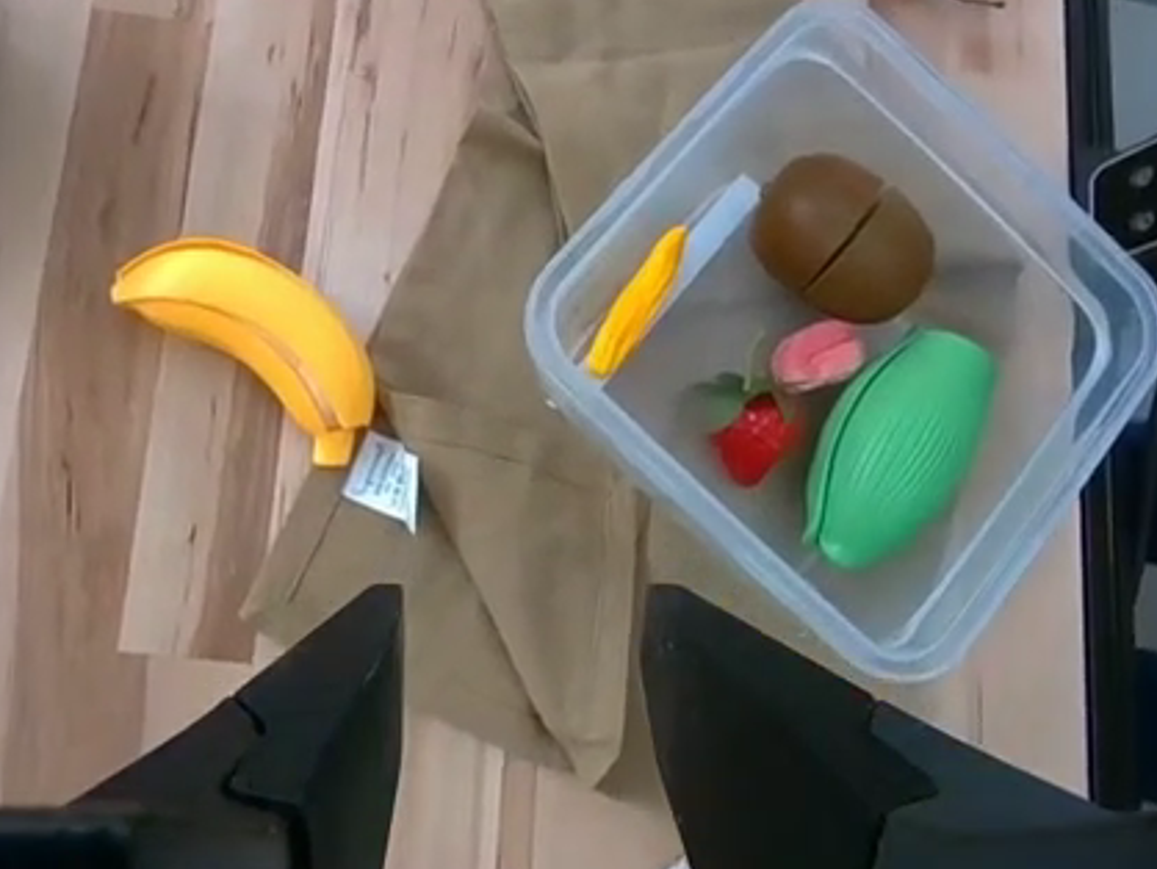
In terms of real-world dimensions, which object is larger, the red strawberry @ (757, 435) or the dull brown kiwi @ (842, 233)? The dull brown kiwi
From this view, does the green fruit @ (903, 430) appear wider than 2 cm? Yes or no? Yes
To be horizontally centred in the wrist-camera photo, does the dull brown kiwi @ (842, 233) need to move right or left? Left
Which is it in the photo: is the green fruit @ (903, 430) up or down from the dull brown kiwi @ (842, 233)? Down
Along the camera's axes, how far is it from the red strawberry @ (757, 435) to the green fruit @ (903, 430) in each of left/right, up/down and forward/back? 4.8 cm right, 0.2 cm up, 0.6 cm back
